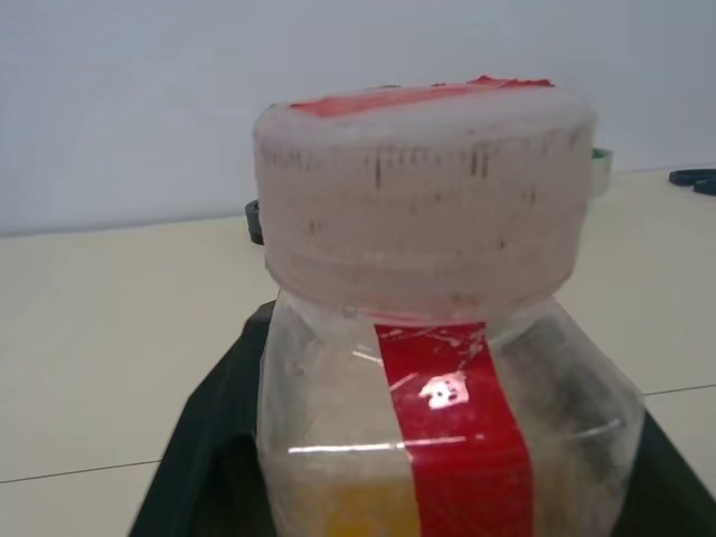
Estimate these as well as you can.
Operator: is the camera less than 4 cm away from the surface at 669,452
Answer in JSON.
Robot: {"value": false}
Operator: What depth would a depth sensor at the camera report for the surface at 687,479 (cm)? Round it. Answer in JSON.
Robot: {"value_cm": 7}
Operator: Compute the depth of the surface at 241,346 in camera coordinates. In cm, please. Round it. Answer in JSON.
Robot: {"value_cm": 7}
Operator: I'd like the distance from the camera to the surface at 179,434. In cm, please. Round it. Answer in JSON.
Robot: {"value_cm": 7}
